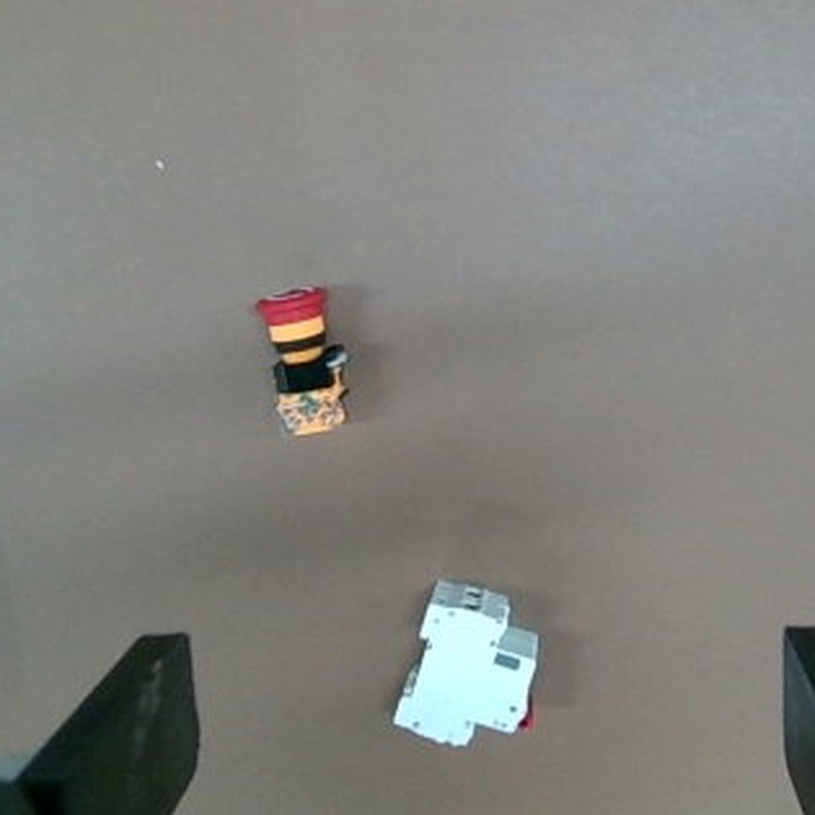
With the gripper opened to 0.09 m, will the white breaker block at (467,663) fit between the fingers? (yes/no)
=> yes
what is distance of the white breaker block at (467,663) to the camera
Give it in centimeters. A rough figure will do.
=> 55 cm
